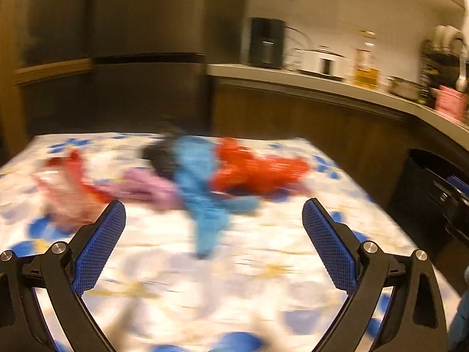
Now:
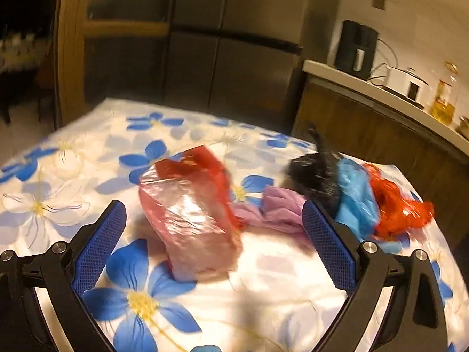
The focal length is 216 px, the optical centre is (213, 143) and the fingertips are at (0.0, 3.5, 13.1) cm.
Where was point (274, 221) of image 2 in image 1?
[128, 191]
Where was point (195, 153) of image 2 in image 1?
[71, 151]
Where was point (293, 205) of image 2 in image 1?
[141, 177]
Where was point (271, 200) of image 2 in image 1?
[125, 176]
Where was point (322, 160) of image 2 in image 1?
[164, 142]
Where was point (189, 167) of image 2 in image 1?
[64, 159]
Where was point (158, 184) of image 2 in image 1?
[48, 174]
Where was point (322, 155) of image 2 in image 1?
[166, 138]
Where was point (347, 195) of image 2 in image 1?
[180, 163]
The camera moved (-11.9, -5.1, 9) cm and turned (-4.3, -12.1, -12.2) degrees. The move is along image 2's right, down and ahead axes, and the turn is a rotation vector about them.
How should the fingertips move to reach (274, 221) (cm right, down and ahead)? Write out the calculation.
In image 1: (128, 191)
Lens distortion: too large to triangulate
Estimated depth ≈ 18.7 cm
Right of the camera ≈ 5.7 cm
Down from the camera ≈ 7.3 cm
From the fingertips = (right, down, depth) - fingertips = (5.7, 7.3, 18.7) - (0.0, 3.5, 13.1) = (5.7, 3.8, 5.6) cm
If I closed now, would that point be between the fingertips? no
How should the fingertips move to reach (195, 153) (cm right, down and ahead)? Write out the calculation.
In image 1: (71, 151)
Lens distortion: too large to triangulate
Estimated depth ≈ 18.5 cm
Right of the camera = (x - centre x) × depth / focal length = (195 - 213) × 18.5 / 216 = -1.5 cm
Down from the camera = (y - centre y) × depth / focal length = (153 - 143) × 18.5 / 216 = 0.9 cm
From the fingertips = (right, down, depth) - fingertips = (-1.5, 0.9, 18.5) - (0.0, 3.5, 13.1) = (-1.5, -2.6, 5.4) cm
If I closed now, would that point be between the fingertips? no
